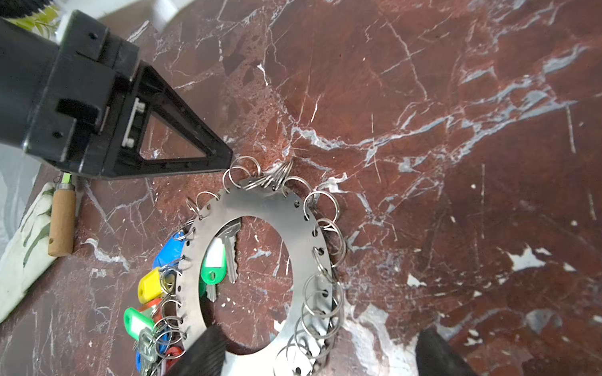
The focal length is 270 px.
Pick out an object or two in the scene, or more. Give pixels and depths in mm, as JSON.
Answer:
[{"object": "small wooden handle", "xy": [62, 218], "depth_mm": 364}]

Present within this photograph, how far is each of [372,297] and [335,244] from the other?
1.42 inches

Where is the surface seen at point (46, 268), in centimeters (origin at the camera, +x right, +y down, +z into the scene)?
(-33.7, 10.0, 38.1)

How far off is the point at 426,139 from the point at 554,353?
106 mm

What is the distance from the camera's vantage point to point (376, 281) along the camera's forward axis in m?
0.15

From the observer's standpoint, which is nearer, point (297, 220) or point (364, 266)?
point (364, 266)

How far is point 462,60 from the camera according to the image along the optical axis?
150 mm

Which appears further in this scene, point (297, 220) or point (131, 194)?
point (131, 194)

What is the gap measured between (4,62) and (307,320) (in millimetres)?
191

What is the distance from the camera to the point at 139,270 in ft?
0.91

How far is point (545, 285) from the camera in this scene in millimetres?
110

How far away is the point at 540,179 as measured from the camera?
0.390 ft

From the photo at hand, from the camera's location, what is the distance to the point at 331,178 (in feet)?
0.59

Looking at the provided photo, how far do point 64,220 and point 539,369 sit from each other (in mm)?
477

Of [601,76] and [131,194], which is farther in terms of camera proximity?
[131,194]

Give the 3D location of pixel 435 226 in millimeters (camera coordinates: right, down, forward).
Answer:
(72, 19, 139)

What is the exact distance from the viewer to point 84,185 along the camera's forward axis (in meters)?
0.39

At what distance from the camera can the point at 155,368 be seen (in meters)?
0.22
